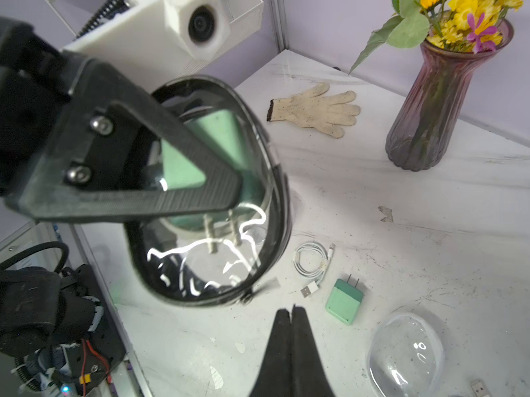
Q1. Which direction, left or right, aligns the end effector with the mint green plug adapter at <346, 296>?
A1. right

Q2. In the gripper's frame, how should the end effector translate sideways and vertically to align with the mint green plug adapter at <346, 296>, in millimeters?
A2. right by 81 millimeters / down by 175 millimeters

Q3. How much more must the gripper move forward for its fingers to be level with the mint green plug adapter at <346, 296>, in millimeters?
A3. 160 millimeters

